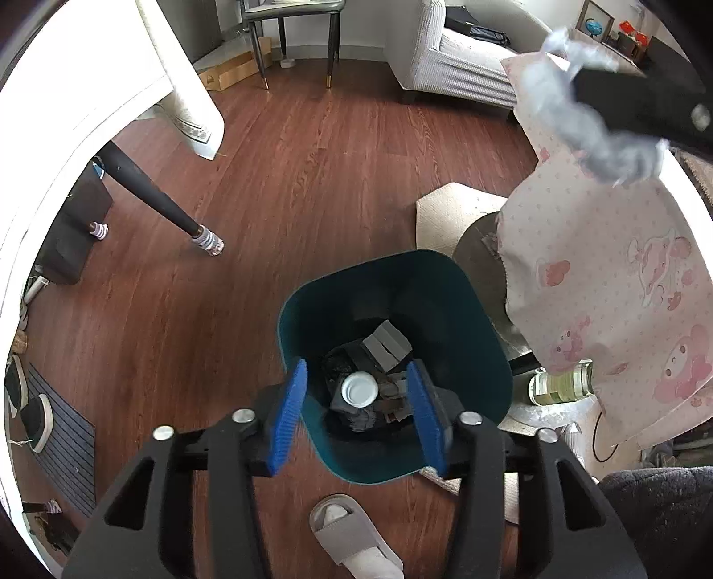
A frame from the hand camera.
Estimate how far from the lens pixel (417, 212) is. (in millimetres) Around 663 millimetres
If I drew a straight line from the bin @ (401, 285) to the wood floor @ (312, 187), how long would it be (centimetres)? Around 46.3 centimetres
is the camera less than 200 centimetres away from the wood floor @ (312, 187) Yep
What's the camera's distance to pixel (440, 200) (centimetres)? Around 68.7 centimetres
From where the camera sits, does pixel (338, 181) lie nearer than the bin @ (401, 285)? Nope
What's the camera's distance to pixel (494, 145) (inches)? Around 33.4 inches
